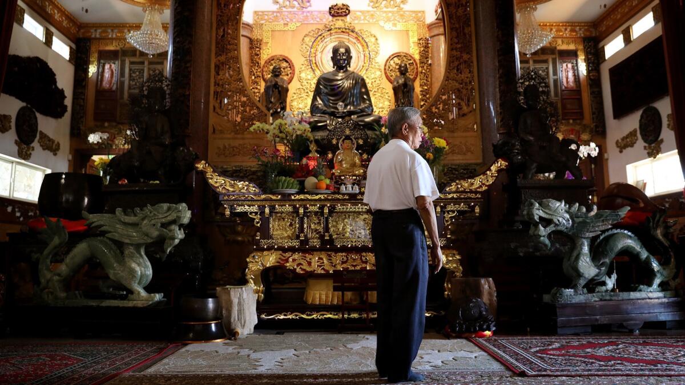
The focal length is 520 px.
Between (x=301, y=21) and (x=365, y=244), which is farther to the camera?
(x=301, y=21)

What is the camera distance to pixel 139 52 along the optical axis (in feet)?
31.7

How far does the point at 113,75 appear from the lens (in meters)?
9.48

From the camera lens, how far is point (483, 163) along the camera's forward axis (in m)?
5.21

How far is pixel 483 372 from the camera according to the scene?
7.14ft

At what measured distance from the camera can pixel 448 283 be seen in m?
3.82

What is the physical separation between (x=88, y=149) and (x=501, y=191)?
755cm

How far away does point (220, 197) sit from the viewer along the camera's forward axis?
388 cm

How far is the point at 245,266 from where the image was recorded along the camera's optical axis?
4891 mm

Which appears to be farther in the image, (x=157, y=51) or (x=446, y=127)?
(x=157, y=51)

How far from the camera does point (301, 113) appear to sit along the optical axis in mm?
5586

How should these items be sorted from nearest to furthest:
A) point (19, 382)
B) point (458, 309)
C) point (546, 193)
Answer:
point (19, 382), point (458, 309), point (546, 193)

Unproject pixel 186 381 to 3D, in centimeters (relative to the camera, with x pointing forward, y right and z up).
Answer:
(204, -62, -75)

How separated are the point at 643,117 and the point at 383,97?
4216mm

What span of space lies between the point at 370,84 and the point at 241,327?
6517 mm

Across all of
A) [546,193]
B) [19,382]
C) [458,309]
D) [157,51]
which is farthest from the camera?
[157,51]

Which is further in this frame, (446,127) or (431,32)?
(431,32)

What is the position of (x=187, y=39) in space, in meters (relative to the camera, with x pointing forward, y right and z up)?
(5.17, -1.56, 1.54)

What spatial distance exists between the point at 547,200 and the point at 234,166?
311 cm

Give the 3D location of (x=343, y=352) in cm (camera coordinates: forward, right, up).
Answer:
(274, 1, -85)

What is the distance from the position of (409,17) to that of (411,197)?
8080 millimetres

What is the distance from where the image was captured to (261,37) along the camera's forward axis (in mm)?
9258

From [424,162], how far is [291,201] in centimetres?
194
